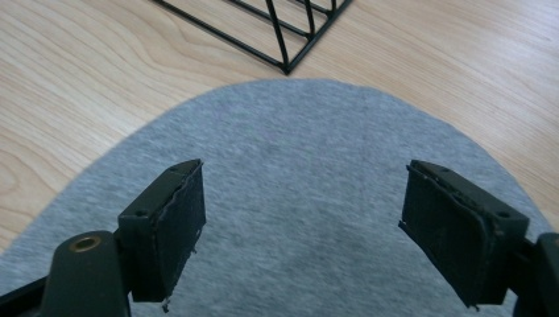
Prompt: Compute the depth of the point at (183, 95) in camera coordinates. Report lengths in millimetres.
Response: Approximately 160 mm

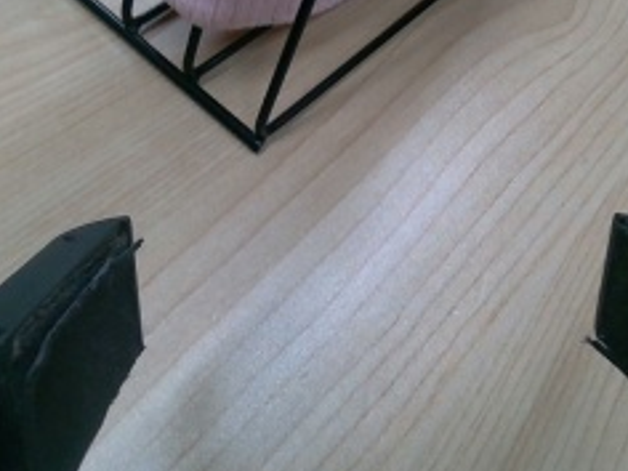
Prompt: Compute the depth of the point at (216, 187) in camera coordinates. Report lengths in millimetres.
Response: Approximately 170 mm

